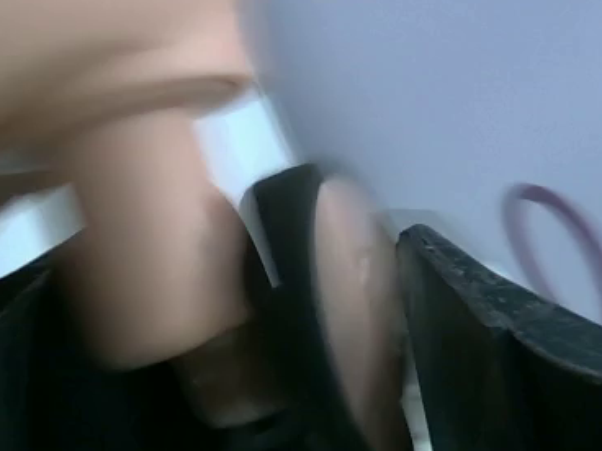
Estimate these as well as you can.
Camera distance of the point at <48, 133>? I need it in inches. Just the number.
4.0
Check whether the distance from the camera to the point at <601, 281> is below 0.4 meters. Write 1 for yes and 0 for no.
0
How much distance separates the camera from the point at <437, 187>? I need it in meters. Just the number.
0.610
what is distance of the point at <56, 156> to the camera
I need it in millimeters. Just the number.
105
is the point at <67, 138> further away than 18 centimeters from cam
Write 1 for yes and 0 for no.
0
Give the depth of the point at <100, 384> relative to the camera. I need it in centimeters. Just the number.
10.9
